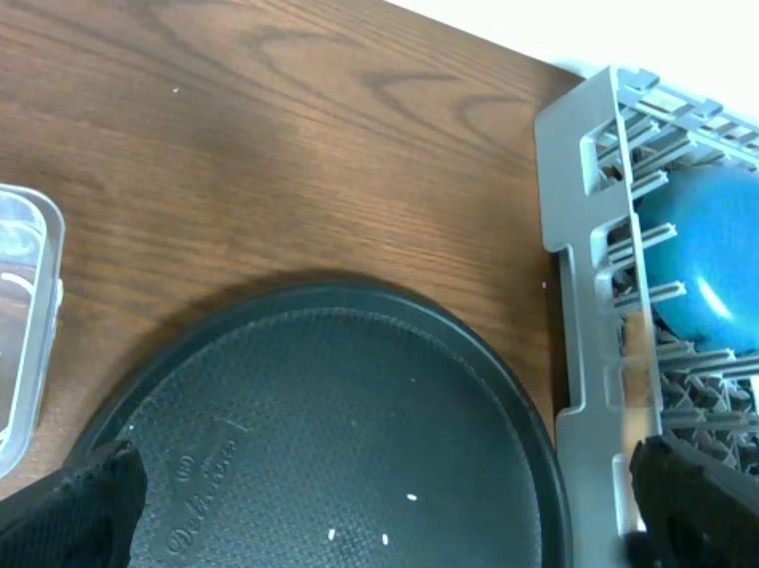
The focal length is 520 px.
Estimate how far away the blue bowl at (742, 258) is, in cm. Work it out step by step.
True size ≈ 17.3 cm
Edges: (717, 168), (744, 350)
Size in the image = √((744 − 717)² + (350 − 168)²) = 184 px
Depth = focal length × true size ÷ size in the image = 520 × 17.3 ÷ 184 = 48.9 cm
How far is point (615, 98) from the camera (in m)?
0.46
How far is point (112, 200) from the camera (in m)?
0.35
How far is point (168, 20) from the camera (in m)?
0.41
